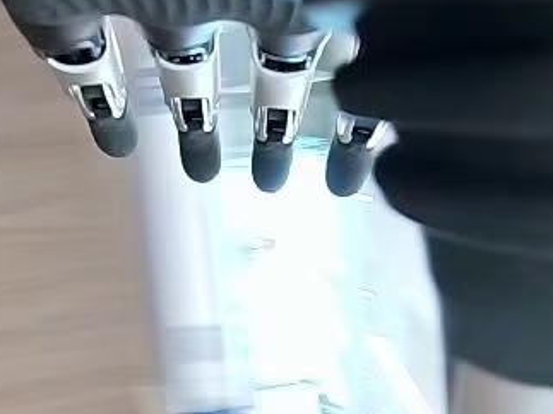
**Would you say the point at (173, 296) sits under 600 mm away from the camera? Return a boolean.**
true

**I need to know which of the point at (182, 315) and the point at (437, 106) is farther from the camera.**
the point at (182, 315)

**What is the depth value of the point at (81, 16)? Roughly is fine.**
about 73 mm

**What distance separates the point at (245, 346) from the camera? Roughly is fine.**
about 299 mm

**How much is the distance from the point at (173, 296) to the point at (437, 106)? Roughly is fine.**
about 241 mm

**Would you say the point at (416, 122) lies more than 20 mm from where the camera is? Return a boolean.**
true

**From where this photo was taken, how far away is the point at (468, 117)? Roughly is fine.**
about 47 mm

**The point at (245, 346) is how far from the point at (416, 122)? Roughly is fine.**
about 264 mm

